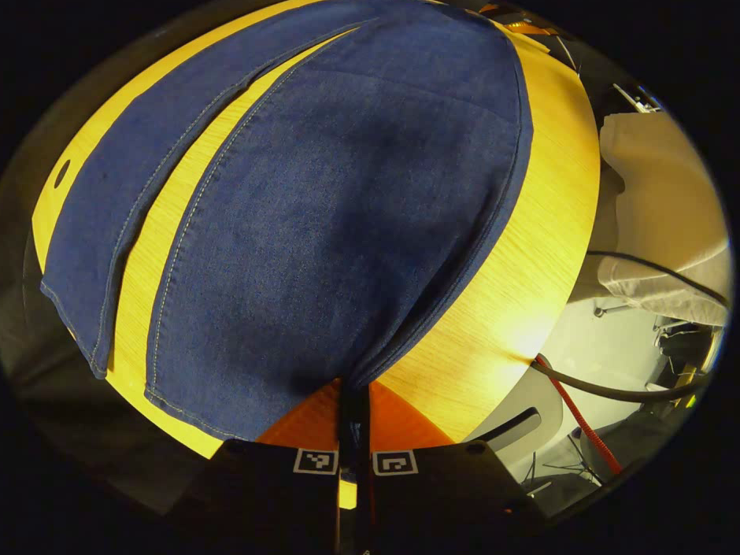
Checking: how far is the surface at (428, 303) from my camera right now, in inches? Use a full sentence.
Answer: The camera sees the surface at (428, 303) at a depth of 4 inches.
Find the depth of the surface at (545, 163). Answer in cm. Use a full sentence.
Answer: Along the camera's viewing axis, the surface at (545, 163) is 12 centimeters out.
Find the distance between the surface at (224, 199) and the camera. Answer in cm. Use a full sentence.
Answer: From where the picture was taken, the surface at (224, 199) is about 11 centimeters away.
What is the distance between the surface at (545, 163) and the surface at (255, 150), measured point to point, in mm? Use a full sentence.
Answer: The segment joining the surface at (545, 163) and the surface at (255, 150) has a length of 175 millimeters.
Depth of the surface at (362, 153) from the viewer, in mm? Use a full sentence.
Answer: Relative to the camera, the surface at (362, 153) sits at a depth of 108 millimeters.
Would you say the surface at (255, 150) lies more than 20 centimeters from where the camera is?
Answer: nope
